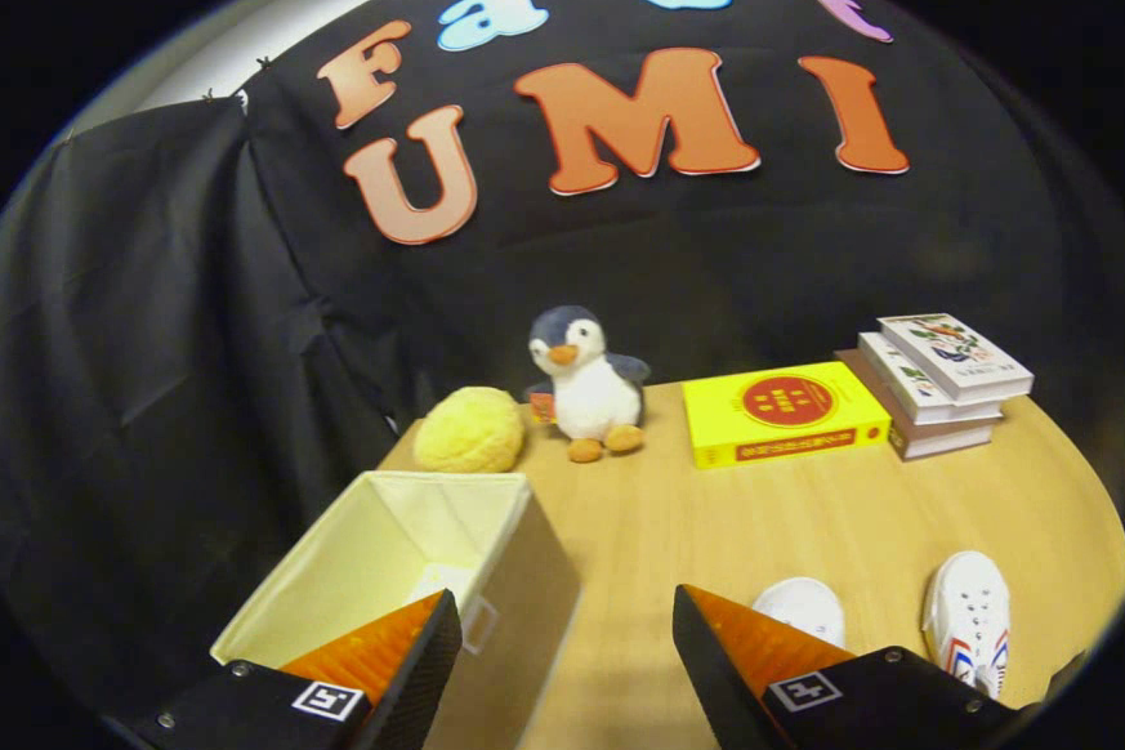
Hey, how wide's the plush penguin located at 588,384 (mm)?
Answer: 132 millimeters.
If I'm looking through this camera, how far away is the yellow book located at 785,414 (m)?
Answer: 0.485 meters.
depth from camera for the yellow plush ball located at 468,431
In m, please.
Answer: 0.557 meters.
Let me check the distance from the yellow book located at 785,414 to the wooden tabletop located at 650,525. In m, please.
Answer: 0.240 meters.
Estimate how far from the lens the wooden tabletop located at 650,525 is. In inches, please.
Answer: 17.2 inches.
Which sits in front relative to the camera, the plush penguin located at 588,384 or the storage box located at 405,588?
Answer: The storage box.
